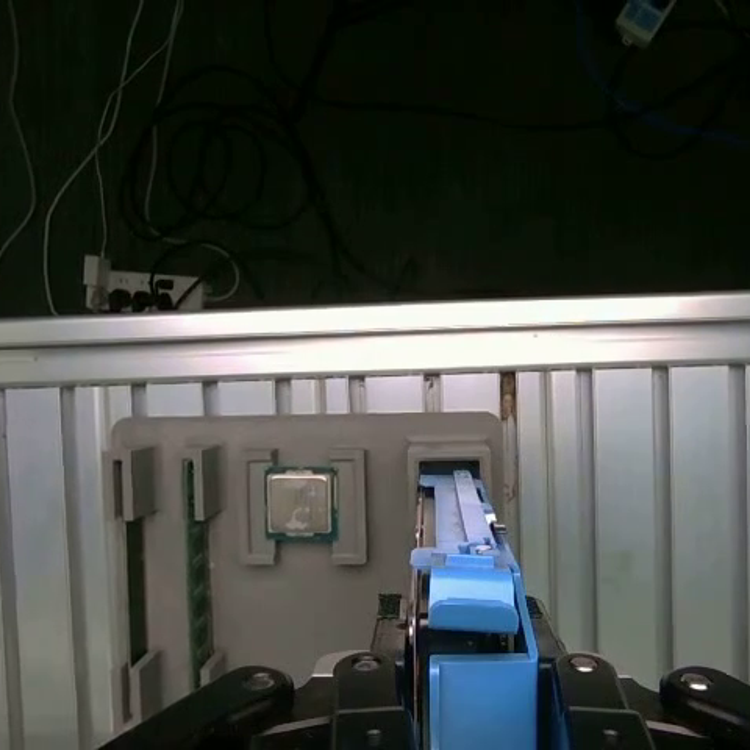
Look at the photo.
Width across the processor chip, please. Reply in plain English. Probably around 1.3 inches.
